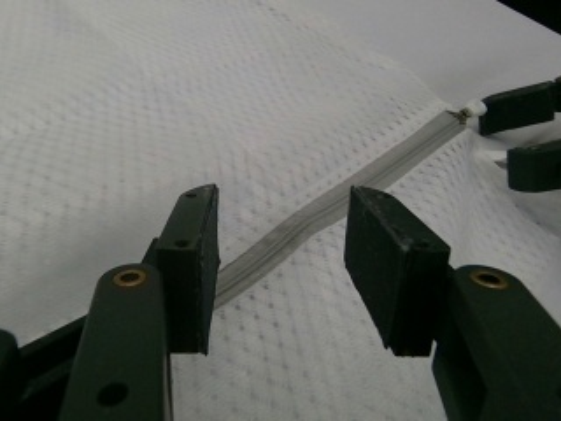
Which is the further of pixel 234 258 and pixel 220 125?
pixel 220 125

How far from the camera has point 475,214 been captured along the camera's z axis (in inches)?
8.27

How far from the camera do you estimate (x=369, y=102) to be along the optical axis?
244 millimetres

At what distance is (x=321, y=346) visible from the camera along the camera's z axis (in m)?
0.145

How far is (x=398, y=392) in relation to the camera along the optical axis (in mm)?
143

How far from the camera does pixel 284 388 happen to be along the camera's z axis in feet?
0.438

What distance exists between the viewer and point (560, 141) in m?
0.192

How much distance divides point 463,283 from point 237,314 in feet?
0.298

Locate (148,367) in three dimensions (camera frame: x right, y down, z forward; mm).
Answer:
(-18, 22, 51)

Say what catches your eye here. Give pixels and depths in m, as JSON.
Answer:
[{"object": "zipper", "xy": [286, 234], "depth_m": 0.169}]

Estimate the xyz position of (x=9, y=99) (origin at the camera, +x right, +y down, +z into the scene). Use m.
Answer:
(-0.131, -0.054, 0.170)

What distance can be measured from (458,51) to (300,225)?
242 millimetres

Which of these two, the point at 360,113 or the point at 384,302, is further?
the point at 360,113

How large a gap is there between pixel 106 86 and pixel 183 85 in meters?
0.041

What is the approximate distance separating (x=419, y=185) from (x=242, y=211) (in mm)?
100

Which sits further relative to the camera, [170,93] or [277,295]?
[170,93]

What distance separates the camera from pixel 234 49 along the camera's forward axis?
241 millimetres

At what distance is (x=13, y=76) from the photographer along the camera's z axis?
0.178m
